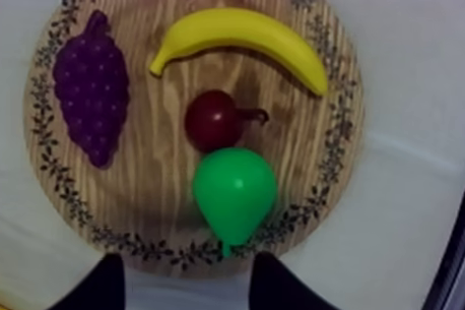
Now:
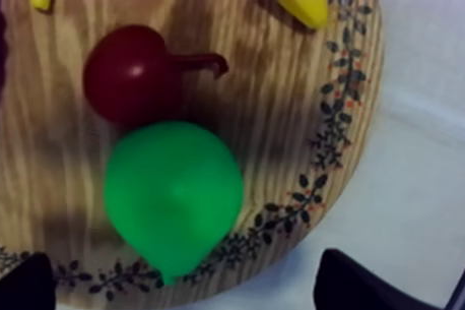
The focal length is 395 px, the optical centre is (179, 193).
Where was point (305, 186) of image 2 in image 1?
[315, 194]
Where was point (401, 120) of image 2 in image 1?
[379, 153]
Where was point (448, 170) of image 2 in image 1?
[415, 187]
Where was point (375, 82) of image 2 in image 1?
[359, 128]
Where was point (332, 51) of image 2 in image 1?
[332, 109]
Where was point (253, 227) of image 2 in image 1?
[282, 219]
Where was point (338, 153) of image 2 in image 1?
[336, 173]
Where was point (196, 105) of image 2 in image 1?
[248, 141]
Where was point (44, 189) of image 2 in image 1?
[146, 191]
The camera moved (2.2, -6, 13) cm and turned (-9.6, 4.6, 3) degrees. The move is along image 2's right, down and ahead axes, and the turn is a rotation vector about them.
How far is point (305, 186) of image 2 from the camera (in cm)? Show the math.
Same point in image 1: (315, 194)
Lens distortion: too large to triangulate
Estimated depth ≈ 22.4 cm
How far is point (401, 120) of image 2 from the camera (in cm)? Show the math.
Same point in image 1: (379, 153)
Lens distortion: too large to triangulate
Estimated depth ≈ 21.7 cm
